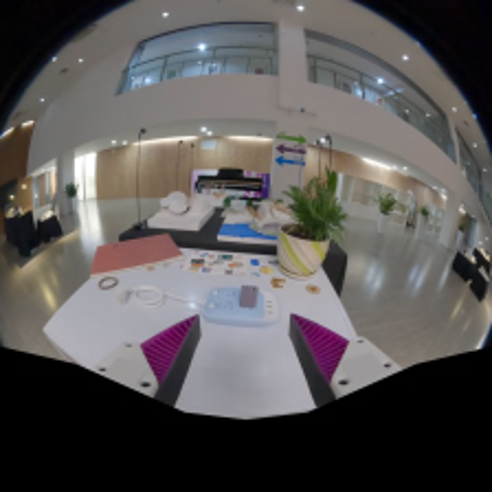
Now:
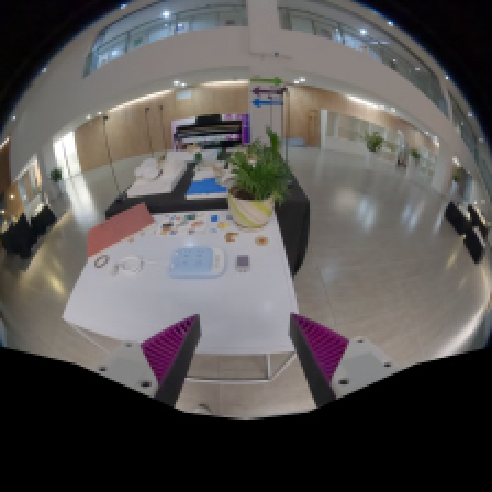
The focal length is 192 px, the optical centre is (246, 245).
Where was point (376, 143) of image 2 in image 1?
[389, 205]
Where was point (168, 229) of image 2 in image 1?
[199, 265]
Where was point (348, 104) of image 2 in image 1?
[363, 167]
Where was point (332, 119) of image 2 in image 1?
[347, 183]
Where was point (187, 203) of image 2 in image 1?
[219, 244]
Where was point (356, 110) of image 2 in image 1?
[370, 173]
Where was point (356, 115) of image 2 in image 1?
[370, 178]
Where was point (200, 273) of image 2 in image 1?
[250, 319]
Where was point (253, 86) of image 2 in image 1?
[278, 143]
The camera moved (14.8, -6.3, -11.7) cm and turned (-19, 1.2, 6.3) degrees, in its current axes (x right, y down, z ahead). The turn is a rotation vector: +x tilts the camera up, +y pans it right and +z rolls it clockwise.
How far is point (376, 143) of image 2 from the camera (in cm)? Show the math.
Same point in image 1: (389, 205)
Lens distortion: too large to triangulate
Depth ≈ 358.0 cm
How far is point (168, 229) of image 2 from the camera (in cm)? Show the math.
Same point in image 1: (199, 265)
Lens distortion: too large to triangulate
Depth ≈ 77.2 cm
